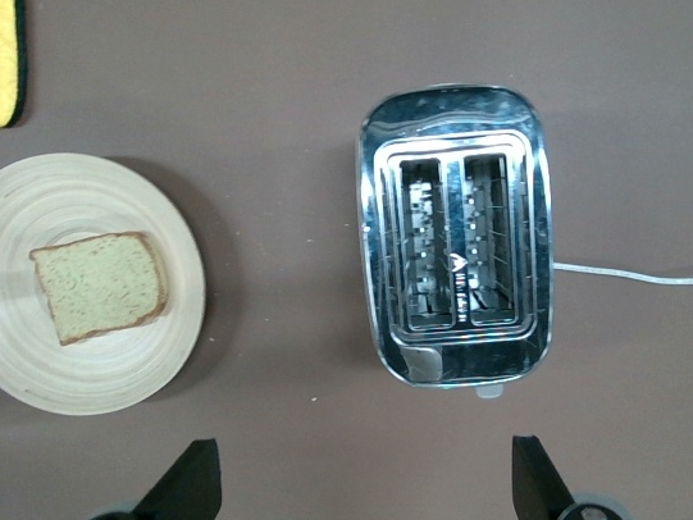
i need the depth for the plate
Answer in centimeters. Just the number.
59.2
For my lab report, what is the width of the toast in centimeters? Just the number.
14.2
